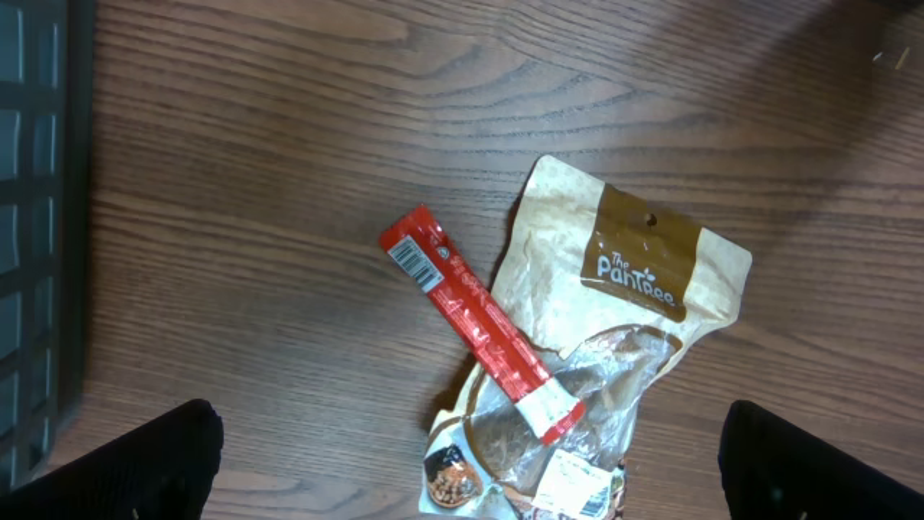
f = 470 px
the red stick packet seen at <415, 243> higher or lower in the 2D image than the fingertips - higher
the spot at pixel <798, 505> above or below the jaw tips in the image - below
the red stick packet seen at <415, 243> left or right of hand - left
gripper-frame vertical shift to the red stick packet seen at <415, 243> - down by 3.7 centimetres
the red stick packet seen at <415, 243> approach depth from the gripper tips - 17.7 centimetres
